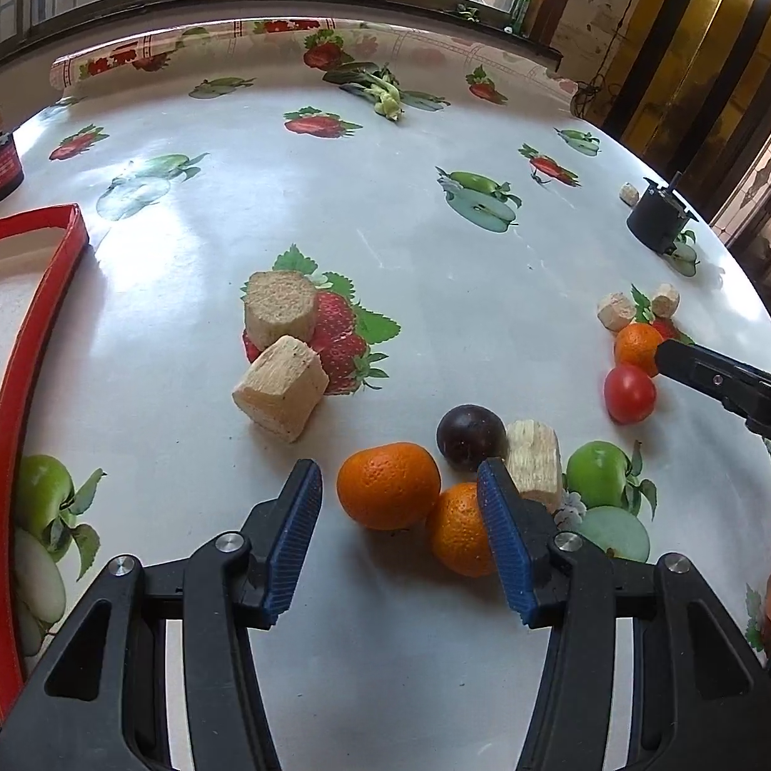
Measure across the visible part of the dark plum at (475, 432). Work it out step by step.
True span: about 2.7 cm
Edges: (440, 451), (501, 420)
Span in the image = sqrt((501 - 440)^2 + (451 - 420)^2) = 68 px
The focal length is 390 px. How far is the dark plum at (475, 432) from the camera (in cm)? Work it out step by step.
Depth = focal length * true span / span in the image = 390 * 2.7 / 68 = 15.5 cm
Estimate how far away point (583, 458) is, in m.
0.18
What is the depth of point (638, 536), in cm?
15.7
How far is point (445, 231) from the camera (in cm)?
25.0
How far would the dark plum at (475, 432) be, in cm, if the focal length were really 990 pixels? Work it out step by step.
Depth = focal length * true span / span in the image = 990 * 2.7 / 68 = 39.3 cm
